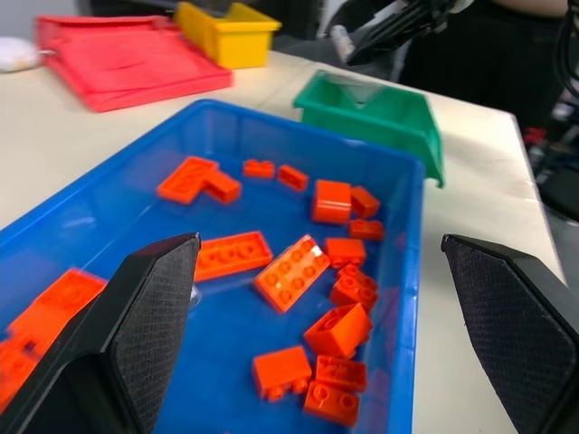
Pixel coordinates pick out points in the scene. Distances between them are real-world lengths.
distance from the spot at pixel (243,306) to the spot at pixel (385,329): 0.096 m
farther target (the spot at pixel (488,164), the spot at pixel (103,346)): The spot at pixel (488,164)
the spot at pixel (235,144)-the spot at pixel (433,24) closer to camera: The spot at pixel (433,24)
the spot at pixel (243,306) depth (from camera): 0.245 m
